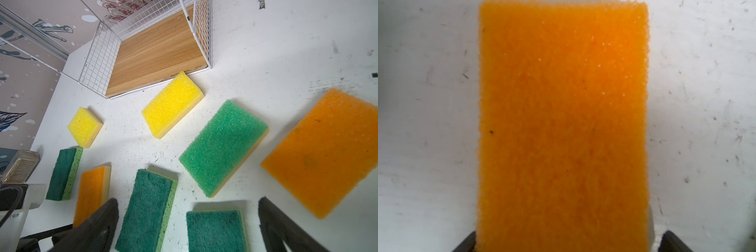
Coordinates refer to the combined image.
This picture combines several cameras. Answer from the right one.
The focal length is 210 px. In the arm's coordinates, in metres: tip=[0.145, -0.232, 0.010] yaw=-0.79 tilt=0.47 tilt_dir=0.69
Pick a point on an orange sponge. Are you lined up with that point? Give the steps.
Orange sponge: pixel (564, 133)
Where the gripper would land: (568, 242)
Error right in the image ≈ -0.003 m
Error up in the image ≈ 0.047 m
Image right, in the arm's axes = (cos(yaw), sin(yaw)) = (cos(-0.79), sin(-0.79)) = (0.704, -0.710)
Image up, in the arm's axes = (-sin(yaw), cos(yaw)) = (0.710, 0.704)
Move = error right · image right + error up · image up = -0.003 · (0.704, -0.710) + 0.047 · (0.710, 0.704) = (0.031, 0.035) m
Goal = tip + move = (0.145, -0.232) + (0.031, 0.035) = (0.176, -0.197) m
Length of the move = √(0.031² + 0.035²) = 0.047 m
Lined up (within 0.02 m)? 0.047 ≥ 0.02, so no
